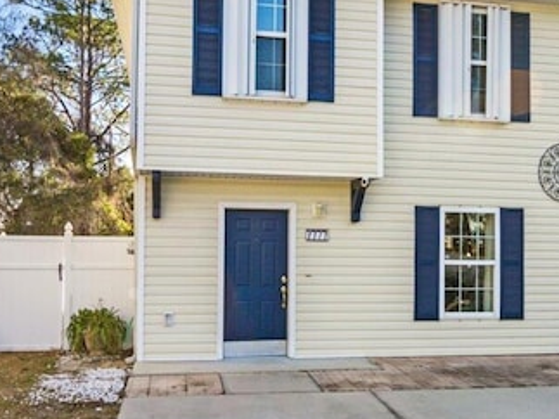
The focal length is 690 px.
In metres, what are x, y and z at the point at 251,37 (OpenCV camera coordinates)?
(-0.33, -2.11, 8.43)

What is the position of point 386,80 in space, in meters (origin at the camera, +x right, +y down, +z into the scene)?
(1.47, -1.76, 9.27)

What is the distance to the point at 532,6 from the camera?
9502 mm

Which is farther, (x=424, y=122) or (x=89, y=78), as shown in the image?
(x=89, y=78)

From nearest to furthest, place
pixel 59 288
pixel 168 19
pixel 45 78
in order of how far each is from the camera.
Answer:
1. pixel 168 19
2. pixel 59 288
3. pixel 45 78

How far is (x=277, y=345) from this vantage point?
9.13 meters

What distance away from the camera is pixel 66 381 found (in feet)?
25.9

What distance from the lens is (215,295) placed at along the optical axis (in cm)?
896

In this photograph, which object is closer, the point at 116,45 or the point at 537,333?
the point at 537,333

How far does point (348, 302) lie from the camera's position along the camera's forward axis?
9.22 meters

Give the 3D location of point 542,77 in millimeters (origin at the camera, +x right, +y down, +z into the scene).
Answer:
(3789, -1905, 9558)

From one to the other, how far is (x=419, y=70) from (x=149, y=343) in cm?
504

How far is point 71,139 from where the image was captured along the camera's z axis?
17202mm

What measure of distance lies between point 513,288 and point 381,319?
6.37ft

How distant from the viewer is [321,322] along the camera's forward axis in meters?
9.15

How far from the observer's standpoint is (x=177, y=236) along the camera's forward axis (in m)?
8.90

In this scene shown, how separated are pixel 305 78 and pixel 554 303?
4798mm

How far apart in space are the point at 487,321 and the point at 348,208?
2524mm

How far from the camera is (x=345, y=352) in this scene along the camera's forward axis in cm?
919

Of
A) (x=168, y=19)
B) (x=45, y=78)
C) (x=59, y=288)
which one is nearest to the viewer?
(x=168, y=19)

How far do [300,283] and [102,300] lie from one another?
2.96 metres

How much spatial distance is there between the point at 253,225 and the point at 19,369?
3214mm
